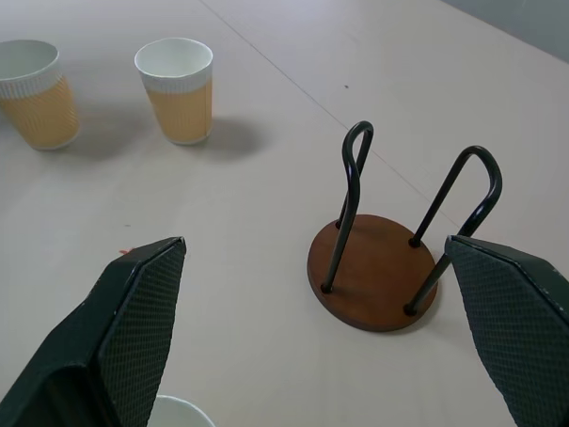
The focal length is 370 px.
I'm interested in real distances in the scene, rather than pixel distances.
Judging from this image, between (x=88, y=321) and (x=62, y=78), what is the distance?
362 millimetres

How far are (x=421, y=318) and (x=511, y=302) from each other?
227mm

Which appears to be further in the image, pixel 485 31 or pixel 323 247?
pixel 485 31

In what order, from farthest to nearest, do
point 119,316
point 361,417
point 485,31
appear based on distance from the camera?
point 485,31 → point 361,417 → point 119,316

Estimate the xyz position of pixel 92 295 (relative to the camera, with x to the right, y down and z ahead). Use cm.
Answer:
(-3.5, 1.5, 6.8)

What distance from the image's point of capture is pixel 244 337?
26.8 centimetres

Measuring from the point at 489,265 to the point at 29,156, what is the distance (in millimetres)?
429

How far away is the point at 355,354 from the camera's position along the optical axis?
10.48 inches

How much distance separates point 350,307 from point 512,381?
0.673ft

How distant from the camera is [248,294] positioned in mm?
290

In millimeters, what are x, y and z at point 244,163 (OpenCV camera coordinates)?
(-41, -51, 383)

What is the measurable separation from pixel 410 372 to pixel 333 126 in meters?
0.273

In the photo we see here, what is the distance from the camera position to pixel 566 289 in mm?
69

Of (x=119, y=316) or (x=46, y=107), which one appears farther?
(x=46, y=107)

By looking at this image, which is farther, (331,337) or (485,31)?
(485,31)

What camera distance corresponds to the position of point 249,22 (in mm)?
603

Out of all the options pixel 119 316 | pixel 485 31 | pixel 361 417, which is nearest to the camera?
pixel 119 316

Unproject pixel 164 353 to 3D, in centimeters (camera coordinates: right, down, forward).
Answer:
(-2.7, 3.2, 8.4)

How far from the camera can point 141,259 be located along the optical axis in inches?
3.10

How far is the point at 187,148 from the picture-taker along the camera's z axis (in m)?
0.393

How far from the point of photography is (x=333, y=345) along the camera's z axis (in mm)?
269

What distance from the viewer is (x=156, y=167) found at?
37.1cm

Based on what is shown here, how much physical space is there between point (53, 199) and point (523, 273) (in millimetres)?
373
